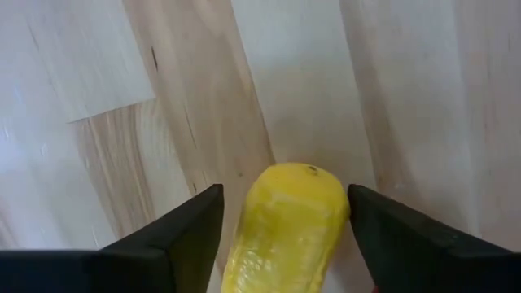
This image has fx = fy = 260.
1. Tell me the distance between the camera and the yellow corn cob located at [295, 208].
Options: 4.1 cm | 43.7 cm | 19.9 cm | 9.1 cm
9.1 cm
